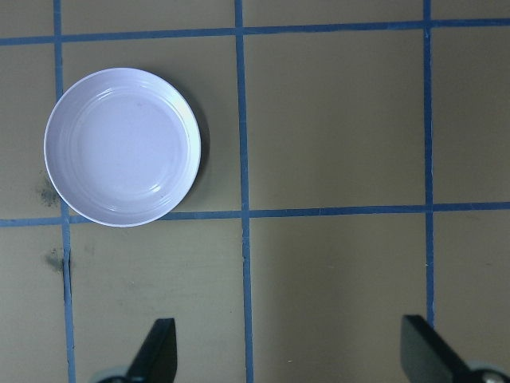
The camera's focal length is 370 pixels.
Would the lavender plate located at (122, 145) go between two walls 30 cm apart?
Yes
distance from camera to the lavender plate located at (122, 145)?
0.484 m
